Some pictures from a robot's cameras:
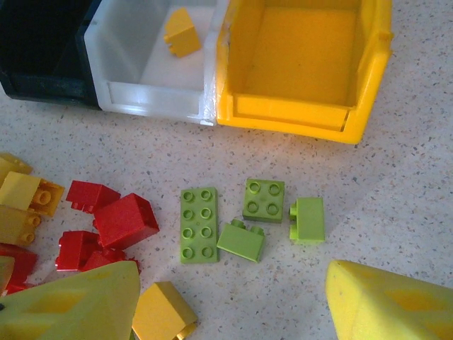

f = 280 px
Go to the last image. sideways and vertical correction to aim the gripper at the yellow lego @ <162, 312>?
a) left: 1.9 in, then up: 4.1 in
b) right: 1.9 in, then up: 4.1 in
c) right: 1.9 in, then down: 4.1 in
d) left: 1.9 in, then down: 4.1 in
d) left: 1.9 in, then down: 4.1 in
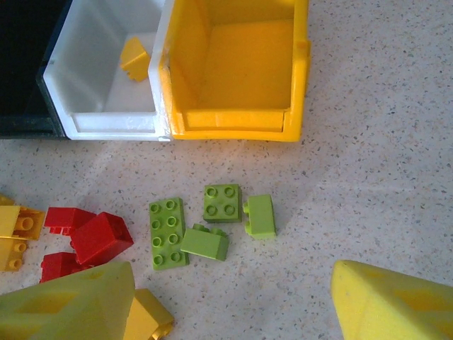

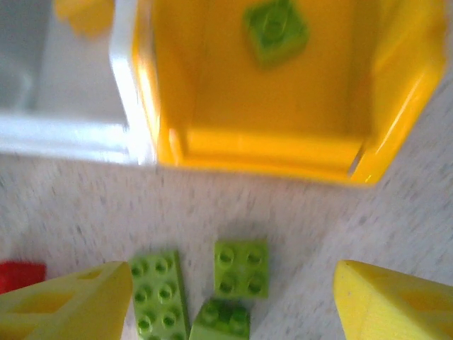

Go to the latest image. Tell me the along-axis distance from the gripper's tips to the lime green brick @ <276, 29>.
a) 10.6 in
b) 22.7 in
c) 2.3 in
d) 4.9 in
d) 4.9 in
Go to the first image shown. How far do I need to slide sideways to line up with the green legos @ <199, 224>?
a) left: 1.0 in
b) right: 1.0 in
a) left: 1.0 in
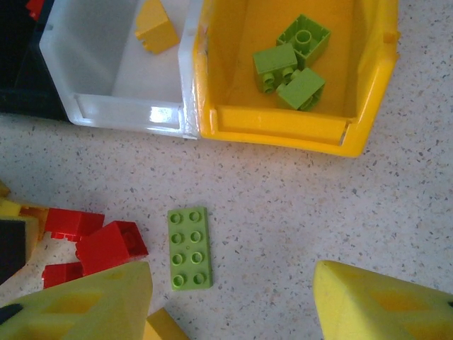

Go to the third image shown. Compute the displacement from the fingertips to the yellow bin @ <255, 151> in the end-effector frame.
Right: 0.5 in, then up: 0.7 in, then forward: 2.6 in.
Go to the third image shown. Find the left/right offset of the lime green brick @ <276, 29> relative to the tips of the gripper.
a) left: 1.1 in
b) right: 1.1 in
b) right: 1.1 in
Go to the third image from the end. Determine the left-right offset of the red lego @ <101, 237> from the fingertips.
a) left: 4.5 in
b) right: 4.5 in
a) left: 4.5 in
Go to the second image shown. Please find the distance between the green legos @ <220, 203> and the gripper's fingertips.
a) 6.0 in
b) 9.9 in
a) 6.0 in
